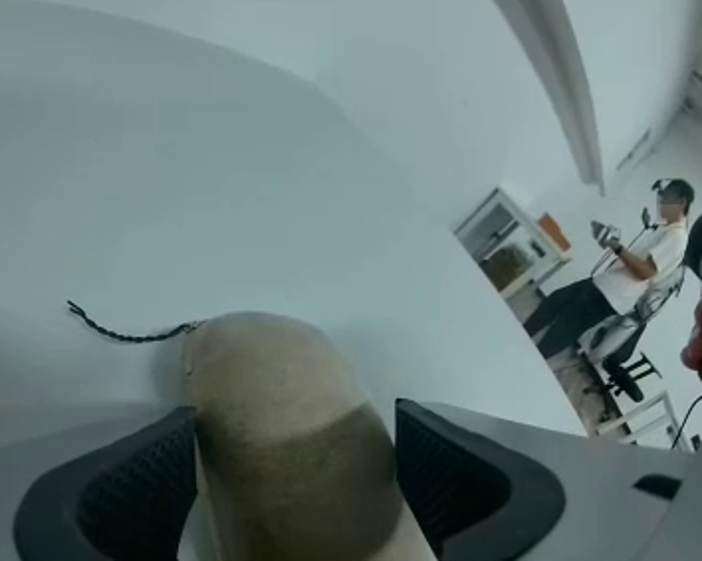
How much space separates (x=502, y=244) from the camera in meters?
2.787

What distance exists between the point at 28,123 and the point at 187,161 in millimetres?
160

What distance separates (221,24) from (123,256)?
2.464ft

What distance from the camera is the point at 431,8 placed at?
75.1cm

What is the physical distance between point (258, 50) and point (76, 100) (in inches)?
24.49

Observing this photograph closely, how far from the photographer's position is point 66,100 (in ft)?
0.639

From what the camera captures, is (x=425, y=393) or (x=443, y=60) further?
(x=443, y=60)

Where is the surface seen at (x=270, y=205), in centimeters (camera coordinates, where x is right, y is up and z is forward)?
(-7.8, 7.5, 28.2)

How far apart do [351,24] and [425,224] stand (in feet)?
2.251

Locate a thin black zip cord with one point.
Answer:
(137,339)

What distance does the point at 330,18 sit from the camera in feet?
2.177

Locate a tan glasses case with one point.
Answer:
(298,506)

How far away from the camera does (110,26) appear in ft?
1.175

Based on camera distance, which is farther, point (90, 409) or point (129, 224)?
point (129, 224)

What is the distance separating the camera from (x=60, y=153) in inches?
6.40

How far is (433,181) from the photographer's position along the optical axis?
61.88 inches

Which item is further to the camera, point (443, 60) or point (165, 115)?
point (443, 60)

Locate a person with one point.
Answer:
(635,258)

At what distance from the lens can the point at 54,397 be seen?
0.094 m

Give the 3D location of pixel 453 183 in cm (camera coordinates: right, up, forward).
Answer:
(60.3, 55.4, 168.9)
